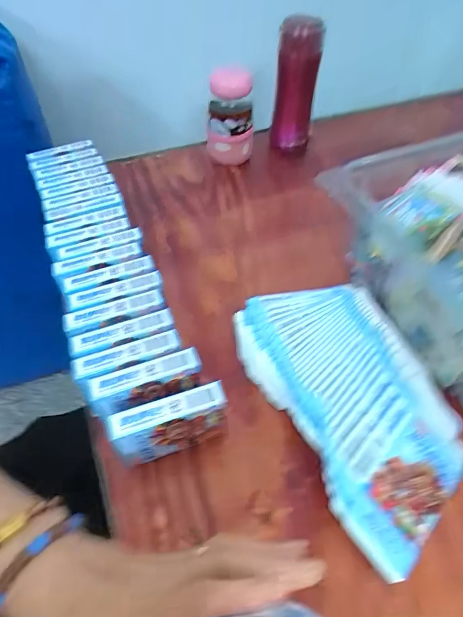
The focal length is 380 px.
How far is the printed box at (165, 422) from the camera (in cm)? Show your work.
Opposite edges: (109, 442), (226, 403)
Actual size: about 10.6 cm
Size in the image = sqrt((226 - 109)^2 + (442 - 403)^2) = 123 px
Depth = focal length * actual size / size in the image = 380 * 10.6 / 123 = 32.7 cm
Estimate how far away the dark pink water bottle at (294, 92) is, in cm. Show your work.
Opposite edges: (304, 14), (291, 152)
Actual size: about 21.8 cm
Size in the image = sqrt((304 - 291)^2 + (152 - 14)^2) = 139 px
Depth = focal length * actual size / size in the image = 380 * 21.8 / 139 = 59.6 cm
